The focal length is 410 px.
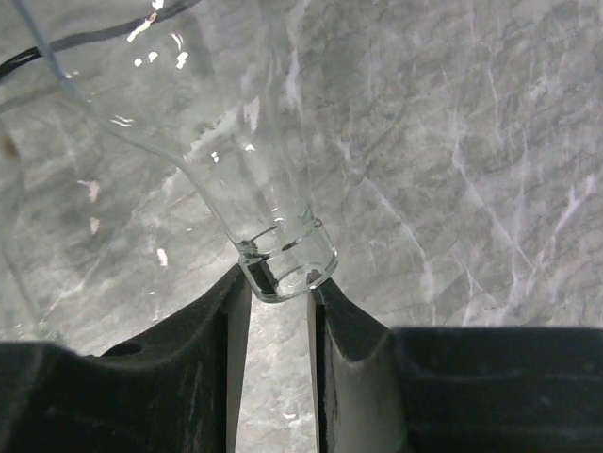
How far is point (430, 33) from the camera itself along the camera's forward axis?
15.7 cm

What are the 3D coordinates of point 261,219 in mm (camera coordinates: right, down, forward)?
(-17, -3, 172)

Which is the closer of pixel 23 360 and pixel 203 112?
pixel 23 360

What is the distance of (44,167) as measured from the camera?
16.7 cm

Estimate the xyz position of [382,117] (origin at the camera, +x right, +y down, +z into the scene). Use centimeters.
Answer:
(3.2, -4.4, 16.5)

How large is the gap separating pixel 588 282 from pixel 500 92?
3.86 inches

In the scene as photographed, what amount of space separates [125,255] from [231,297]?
0.298 ft

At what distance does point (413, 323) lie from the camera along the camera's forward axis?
0.628 ft

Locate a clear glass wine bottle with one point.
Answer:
[247,170]

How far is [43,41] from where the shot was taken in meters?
0.153

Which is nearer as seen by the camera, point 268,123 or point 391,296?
point 268,123

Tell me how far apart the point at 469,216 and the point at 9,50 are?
0.647 ft

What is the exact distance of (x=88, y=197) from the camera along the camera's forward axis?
171 mm

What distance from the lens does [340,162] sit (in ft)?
0.557

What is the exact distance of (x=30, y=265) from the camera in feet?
0.586

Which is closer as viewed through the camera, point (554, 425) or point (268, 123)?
point (554, 425)

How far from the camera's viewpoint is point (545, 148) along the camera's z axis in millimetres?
170

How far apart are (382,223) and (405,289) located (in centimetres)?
3.3
